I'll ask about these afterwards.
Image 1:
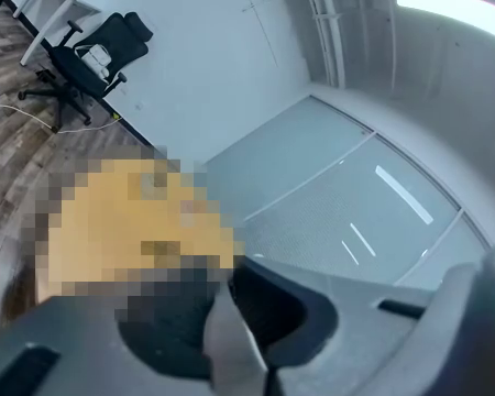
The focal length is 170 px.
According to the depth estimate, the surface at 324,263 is 1.22 meters from the camera.
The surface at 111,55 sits 0.83 meters from the camera.
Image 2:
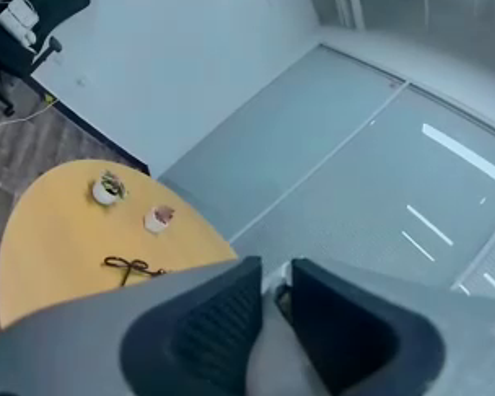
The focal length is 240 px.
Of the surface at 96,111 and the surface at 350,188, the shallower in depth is the surface at 350,188.
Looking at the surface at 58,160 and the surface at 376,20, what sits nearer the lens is the surface at 58,160.
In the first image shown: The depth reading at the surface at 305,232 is 1.37 meters.
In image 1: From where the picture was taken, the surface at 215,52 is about 1.42 meters away.
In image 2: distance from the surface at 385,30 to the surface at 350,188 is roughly 1.75 meters
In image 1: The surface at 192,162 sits 2.28 meters from the camera.
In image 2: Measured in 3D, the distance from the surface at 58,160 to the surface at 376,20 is 3.17 meters.
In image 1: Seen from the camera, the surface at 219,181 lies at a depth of 1.99 meters.
